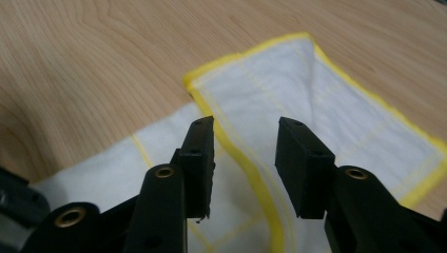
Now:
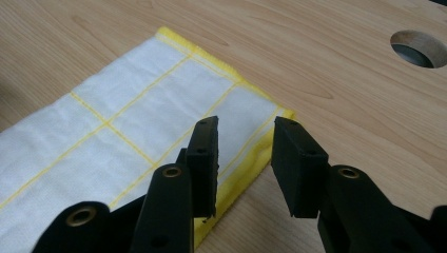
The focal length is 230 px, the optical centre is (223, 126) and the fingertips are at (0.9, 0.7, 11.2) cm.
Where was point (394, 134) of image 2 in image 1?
out of view
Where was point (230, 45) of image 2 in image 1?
[376, 72]
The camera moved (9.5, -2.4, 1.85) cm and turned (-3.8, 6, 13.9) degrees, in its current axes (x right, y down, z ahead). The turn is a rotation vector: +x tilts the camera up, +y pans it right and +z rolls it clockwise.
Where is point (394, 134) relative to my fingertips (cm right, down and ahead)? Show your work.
In image 1: out of view, so can't triangulate
Depth by eye: about 16.1 cm
Right of the camera: about 12.2 cm
Down from the camera: about 0.6 cm
Offset = (right, down, depth) - fingertips = (12.2, 0.6, 16.1) - (0.9, 0.7, 11.2) = (11.3, -0.1, 4.9) cm
Would closing now pinch that exact spot? no
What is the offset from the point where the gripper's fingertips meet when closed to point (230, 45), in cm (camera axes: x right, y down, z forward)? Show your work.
In image 1: (376, 72)
Lens distortion: small
Without the rotation = (376, 72) rotated by (3.8, -6, -13.9) degrees = (328, 28)
Parallax in x = 328 - 230 = 98 px
Pixels from centre = 328 - 223 = 105 px
Depth = (focal length * move right - pixels from centre * move ahead) / parallax = (230 * 9.5 - 105 * 1.85) / 98 = (2185 - 194.25) / 98 = 1990.75 / 98 = 20.3 cm
Right of the camera = (x - centre x) * depth / focal length = (230 - 223) * 20.3 / 230 = 0.6 cm
Down from the camera = (y - centre y) * depth / focal length = (45 - 126) * 20.3 / 230 = -7.1 cm
Offset = (right, down, depth) - fingertips = (0.6, -7.1, 20.3) - (0.9, 0.7, 11.2) = (-0.3, -7.8, 9.1) cm
Would closing now pinch that exact spot? no
